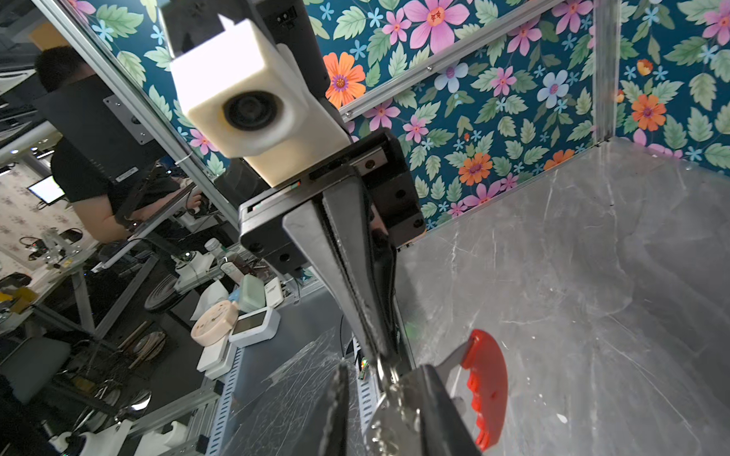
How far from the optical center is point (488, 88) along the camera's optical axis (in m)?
0.69

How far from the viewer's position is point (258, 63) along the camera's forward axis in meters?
0.08

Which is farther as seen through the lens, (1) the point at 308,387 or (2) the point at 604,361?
(1) the point at 308,387

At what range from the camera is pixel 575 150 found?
80.9cm

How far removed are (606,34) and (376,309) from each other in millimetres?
907

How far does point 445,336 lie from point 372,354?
51.7cm

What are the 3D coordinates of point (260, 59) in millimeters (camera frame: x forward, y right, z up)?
(84, -31, 47)

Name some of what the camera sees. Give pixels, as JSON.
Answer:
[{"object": "red inner strip", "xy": [489, 392]}]

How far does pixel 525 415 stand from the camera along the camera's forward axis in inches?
16.81

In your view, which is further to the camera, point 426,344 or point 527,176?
point 527,176

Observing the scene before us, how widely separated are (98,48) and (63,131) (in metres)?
0.24

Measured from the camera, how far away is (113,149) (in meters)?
0.73

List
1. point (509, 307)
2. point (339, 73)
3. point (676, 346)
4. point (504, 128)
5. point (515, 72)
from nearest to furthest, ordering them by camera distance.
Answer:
point (676, 346) → point (509, 307) → point (339, 73) → point (515, 72) → point (504, 128)

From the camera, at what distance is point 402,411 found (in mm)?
76

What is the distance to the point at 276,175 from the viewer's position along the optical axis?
15.9 centimetres

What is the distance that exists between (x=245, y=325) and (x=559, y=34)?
1091 mm

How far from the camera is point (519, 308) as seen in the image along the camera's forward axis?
540 mm

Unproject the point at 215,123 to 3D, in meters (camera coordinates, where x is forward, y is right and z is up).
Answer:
(0.094, -0.049, 0.032)
